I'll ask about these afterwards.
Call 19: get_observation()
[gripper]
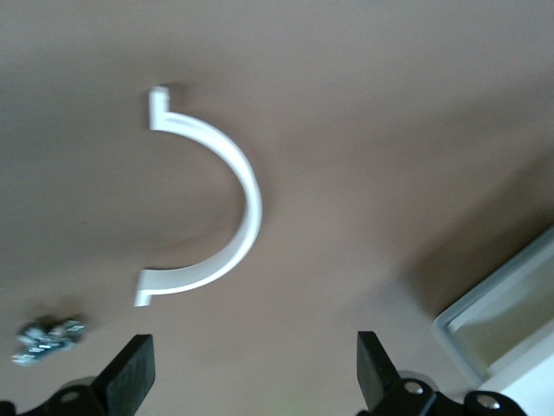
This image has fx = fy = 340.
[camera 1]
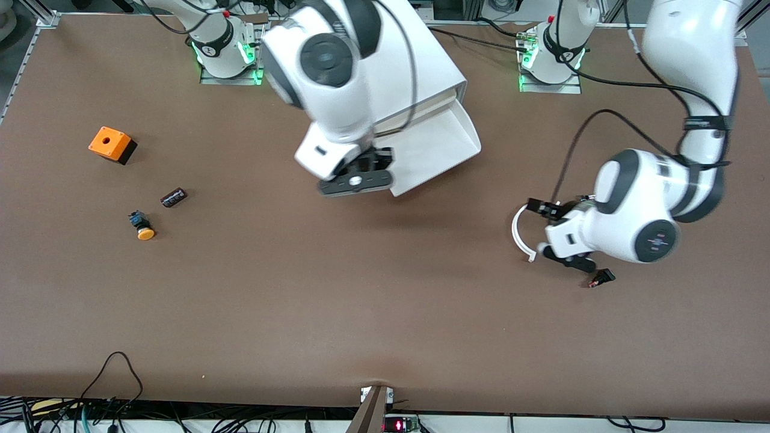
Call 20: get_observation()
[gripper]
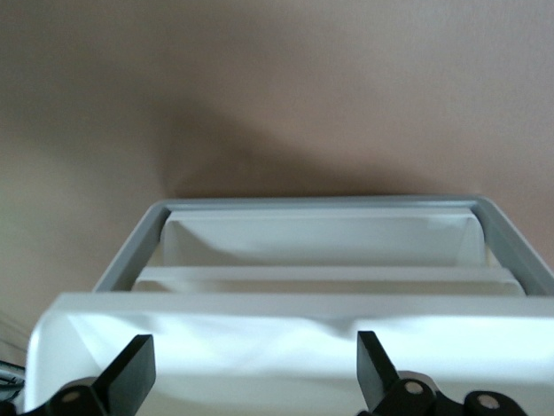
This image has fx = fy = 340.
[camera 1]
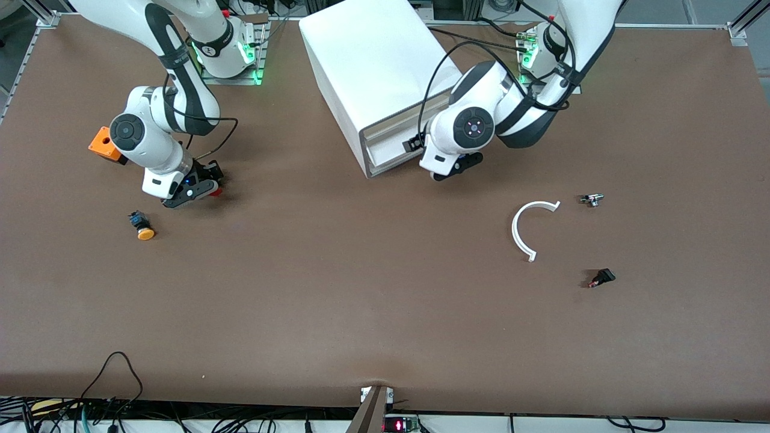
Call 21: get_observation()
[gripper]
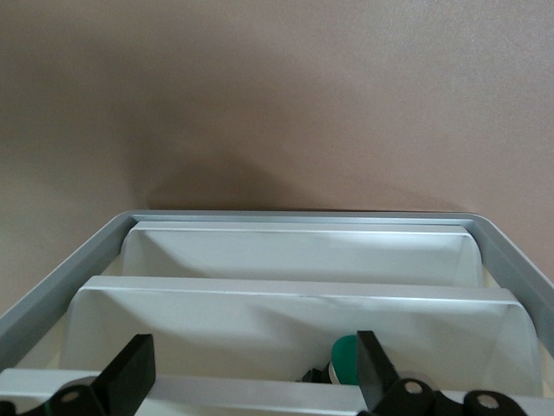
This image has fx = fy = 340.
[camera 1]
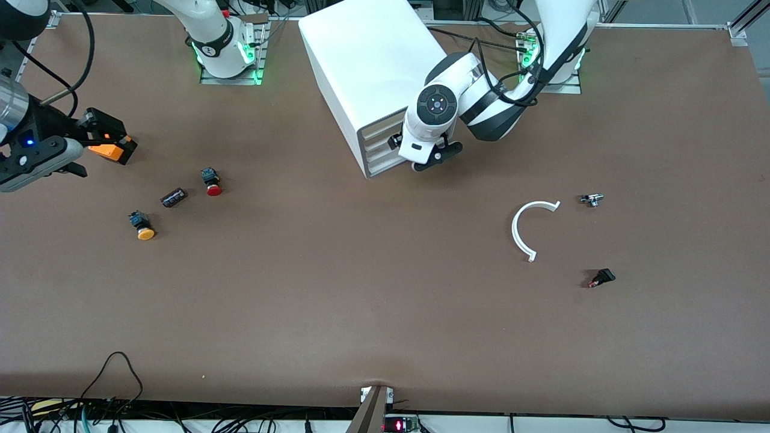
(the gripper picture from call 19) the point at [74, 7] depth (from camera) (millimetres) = 213
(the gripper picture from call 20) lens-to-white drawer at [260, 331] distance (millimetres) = 175
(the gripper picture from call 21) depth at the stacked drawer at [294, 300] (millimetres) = 188
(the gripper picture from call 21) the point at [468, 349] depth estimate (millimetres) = 190
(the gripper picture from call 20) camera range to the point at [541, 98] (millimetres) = 231
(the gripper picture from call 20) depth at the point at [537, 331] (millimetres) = 162
